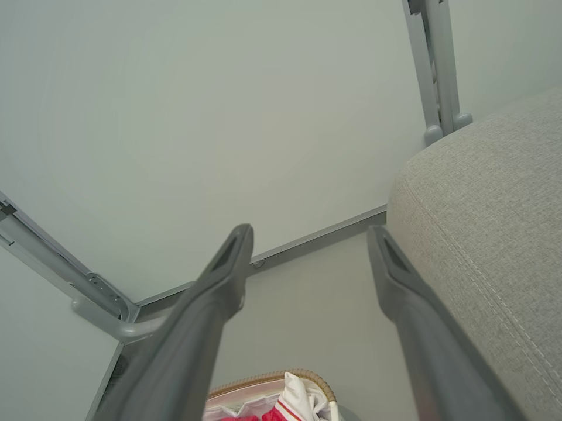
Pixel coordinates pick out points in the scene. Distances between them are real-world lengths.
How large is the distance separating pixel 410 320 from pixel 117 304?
979 mm

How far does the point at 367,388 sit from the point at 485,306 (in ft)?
1.209

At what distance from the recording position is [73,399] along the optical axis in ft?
2.021

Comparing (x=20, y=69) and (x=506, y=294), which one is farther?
(x=20, y=69)

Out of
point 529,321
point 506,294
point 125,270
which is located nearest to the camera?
point 529,321

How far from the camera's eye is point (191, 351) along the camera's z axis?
0.216 ft

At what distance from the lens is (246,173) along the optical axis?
0.676 meters

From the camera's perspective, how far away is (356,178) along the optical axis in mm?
689

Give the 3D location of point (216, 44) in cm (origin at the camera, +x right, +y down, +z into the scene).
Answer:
(-11.9, -30.9, 53.2)

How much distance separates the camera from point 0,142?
609 millimetres

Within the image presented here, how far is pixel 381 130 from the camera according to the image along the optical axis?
0.627 meters

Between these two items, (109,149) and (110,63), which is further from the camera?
(109,149)

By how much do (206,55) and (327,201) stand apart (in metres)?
0.414

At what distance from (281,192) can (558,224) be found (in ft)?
1.798

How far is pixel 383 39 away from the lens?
0.533 metres

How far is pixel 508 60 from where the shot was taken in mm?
546

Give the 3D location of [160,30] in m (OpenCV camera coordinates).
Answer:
(-0.216, -0.322, 0.515)

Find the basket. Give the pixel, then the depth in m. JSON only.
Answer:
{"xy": [276, 380], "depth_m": 0.437}
